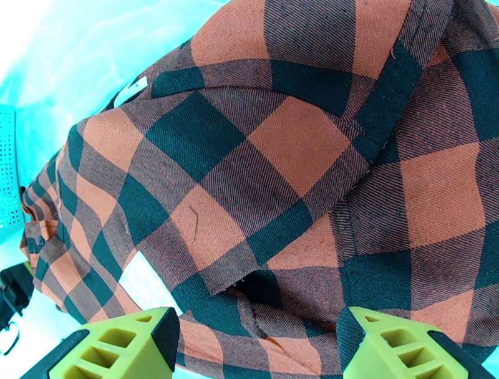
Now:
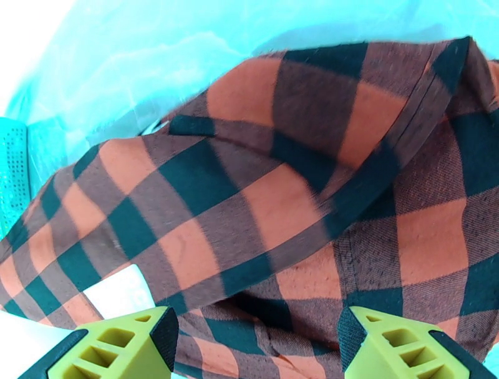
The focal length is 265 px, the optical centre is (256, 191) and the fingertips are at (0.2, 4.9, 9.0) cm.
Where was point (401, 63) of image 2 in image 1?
out of view
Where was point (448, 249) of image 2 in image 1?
[462, 203]
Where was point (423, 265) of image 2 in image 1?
[434, 222]
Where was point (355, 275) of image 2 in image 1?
[354, 236]
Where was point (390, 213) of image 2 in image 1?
[393, 158]
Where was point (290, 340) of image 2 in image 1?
[279, 318]
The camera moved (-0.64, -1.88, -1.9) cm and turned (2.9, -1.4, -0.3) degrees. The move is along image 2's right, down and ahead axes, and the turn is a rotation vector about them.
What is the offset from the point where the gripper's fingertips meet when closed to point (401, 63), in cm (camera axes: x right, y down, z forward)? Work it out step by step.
Match in image 1: out of view, so can't triangulate
Estimated depth ≈ 9.2 cm
Right of the camera ≈ 6.4 cm
Down from the camera ≈ -5.6 cm
From the fingertips = (right, down, depth) - fingertips = (6.4, -5.6, 9.2) - (0.2, 4.9, 9.0) = (6.2, -10.5, 0.2) cm
Between the fingers? no
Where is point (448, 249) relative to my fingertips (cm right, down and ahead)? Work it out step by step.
Match in image 1: (462, 203)
Lens distortion: too large to triangulate
Estimated depth ≈ 9.9 cm
Right of the camera ≈ 9.3 cm
Down from the camera ≈ 2.8 cm
From the fingertips = (right, down, depth) - fingertips = (9.3, 2.8, 9.9) - (0.2, 4.9, 9.0) = (9.1, -2.1, 0.9) cm
Between the fingers? no
